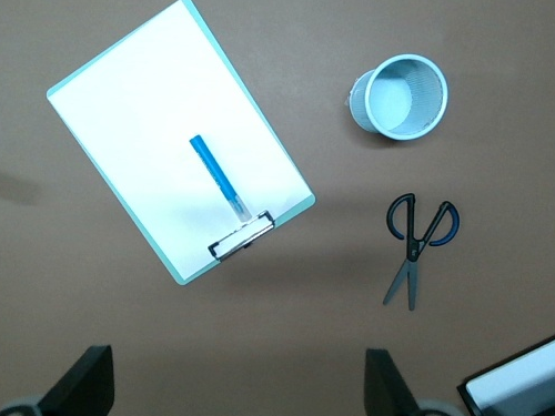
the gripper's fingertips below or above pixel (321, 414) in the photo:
above
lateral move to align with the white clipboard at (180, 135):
4 in left
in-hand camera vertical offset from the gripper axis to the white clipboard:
4 in up
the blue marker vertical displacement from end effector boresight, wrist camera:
2 in up
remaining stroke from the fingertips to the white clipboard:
16 in
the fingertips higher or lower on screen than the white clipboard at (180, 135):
lower
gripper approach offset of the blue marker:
16 in
